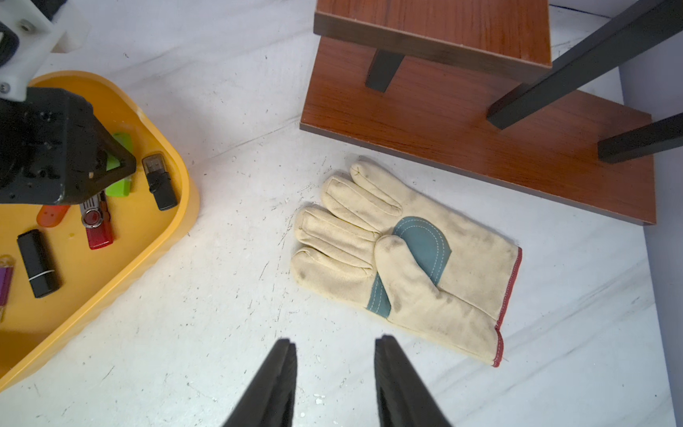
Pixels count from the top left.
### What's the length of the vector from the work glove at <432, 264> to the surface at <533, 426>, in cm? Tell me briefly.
The distance of the work glove at <432, 264> from the surface at <533, 426> is about 19 cm.

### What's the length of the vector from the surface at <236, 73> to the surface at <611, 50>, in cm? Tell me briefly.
The distance of the surface at <236, 73> from the surface at <611, 50> is about 35 cm.

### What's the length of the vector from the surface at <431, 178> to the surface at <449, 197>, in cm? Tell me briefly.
The distance of the surface at <431, 178> from the surface at <449, 197> is about 3 cm.

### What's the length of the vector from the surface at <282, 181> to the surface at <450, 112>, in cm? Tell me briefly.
The distance of the surface at <282, 181> from the surface at <450, 112> is about 22 cm.

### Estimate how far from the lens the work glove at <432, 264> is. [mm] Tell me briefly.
The camera is separated from the work glove at <432, 264> by 300 mm.

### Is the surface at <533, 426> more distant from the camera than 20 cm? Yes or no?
yes

